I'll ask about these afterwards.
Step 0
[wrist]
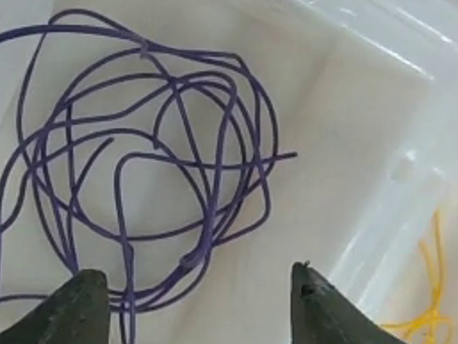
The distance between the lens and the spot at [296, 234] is 20.9 centimetres.
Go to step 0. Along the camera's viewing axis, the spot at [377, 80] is 19.8 centimetres out.
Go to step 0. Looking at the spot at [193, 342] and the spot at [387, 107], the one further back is the spot at [193, 342].
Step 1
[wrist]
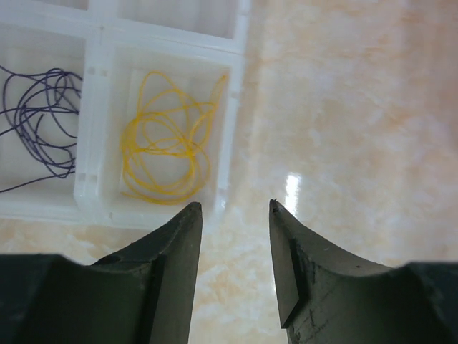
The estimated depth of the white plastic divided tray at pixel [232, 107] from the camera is 25.3 centimetres.
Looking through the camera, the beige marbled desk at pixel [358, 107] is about 35.2 centimetres away.
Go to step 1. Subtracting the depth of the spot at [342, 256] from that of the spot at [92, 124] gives 15.4 centimetres.
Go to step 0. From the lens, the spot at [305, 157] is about 23.4 centimetres away.
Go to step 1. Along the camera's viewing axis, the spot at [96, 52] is 22.5 centimetres out.
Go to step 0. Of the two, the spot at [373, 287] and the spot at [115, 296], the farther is the spot at [115, 296].
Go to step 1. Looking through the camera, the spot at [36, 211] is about 26.1 centimetres away.
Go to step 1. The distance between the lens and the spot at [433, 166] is 37.9 centimetres.
